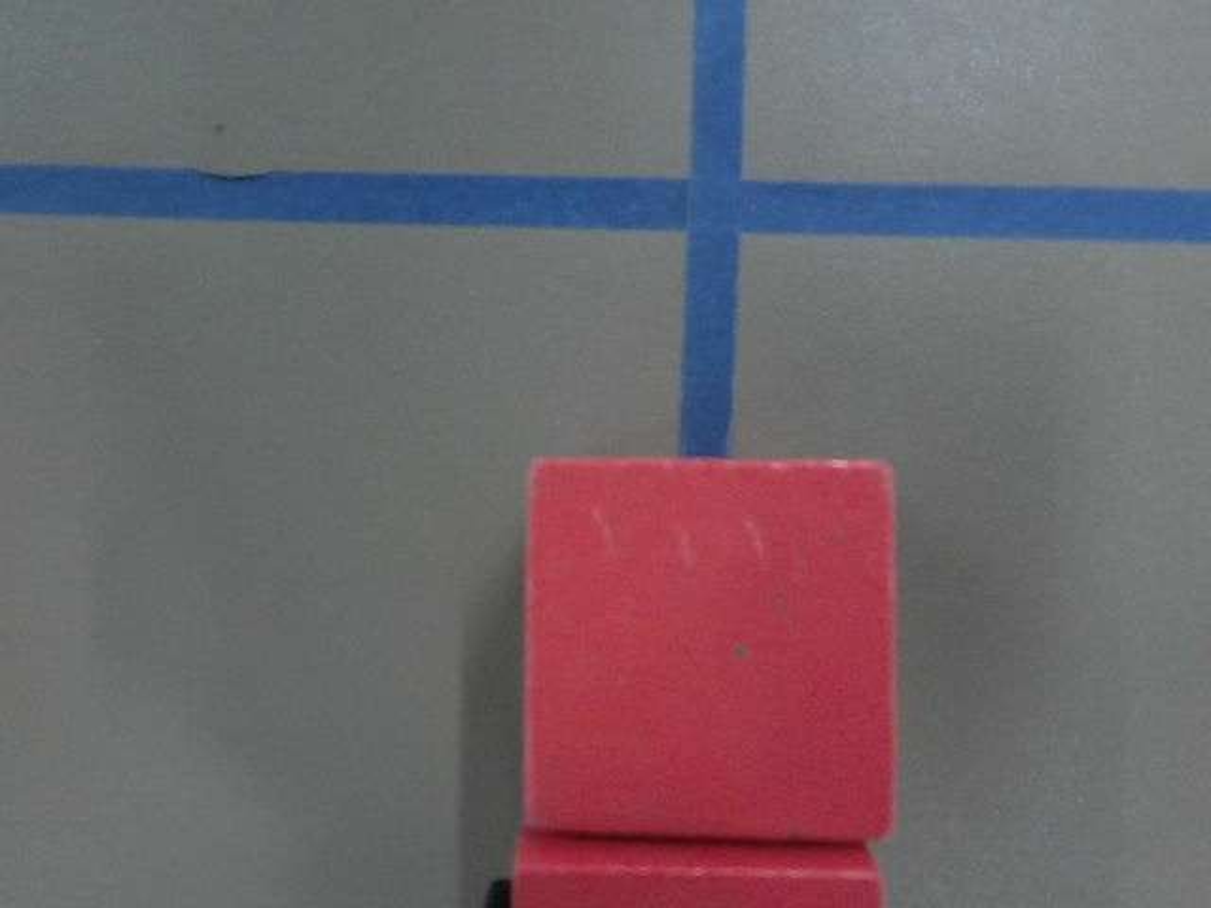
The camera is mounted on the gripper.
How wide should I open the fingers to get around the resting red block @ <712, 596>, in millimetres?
49 millimetres
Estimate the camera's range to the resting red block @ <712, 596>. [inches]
5 inches
